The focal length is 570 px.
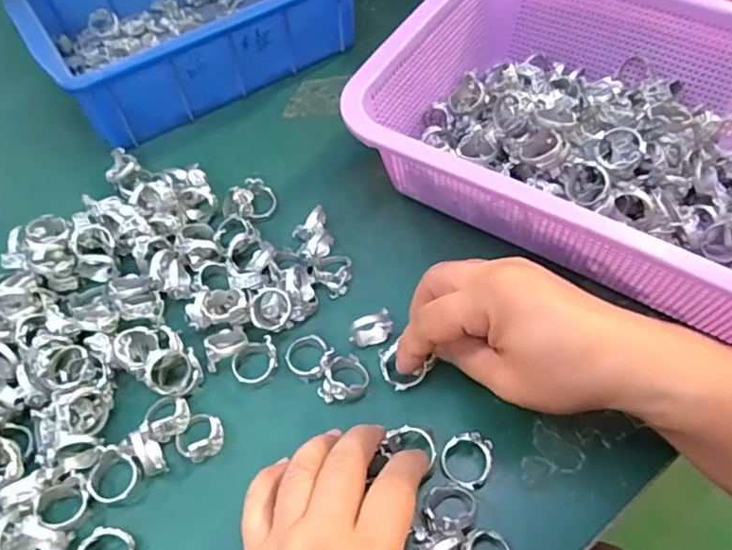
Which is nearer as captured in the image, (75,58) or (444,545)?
(444,545)

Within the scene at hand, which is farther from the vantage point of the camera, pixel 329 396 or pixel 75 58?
pixel 75 58

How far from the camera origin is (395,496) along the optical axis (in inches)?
9.88

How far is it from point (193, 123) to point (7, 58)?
0.625 feet

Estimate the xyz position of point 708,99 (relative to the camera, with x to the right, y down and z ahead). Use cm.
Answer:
(23.7, -12.1, 39.5)

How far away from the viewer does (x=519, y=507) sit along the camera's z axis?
0.288 m

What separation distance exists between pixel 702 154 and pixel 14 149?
50.1cm

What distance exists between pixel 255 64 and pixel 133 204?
0.153 meters

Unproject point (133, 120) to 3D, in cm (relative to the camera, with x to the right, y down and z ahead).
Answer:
(-17.1, -11.4, 41.8)

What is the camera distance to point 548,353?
248mm

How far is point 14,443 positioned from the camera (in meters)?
0.299

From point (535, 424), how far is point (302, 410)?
127 millimetres

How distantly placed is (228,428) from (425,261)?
157 mm

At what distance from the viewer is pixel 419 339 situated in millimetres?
281

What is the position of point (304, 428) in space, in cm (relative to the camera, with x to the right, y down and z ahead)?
(-3.4, 8.3, 30.9)

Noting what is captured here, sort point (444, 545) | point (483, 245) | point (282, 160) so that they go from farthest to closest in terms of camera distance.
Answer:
point (282, 160)
point (483, 245)
point (444, 545)

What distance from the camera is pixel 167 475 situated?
0.300 metres

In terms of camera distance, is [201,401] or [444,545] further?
[201,401]

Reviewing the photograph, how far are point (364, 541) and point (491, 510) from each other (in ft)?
0.277

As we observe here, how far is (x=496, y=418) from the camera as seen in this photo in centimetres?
31.0

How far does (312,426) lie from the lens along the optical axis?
0.310 metres

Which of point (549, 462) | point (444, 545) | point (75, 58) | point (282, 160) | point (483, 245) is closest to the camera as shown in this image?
point (444, 545)

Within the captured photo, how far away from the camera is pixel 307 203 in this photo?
398 millimetres
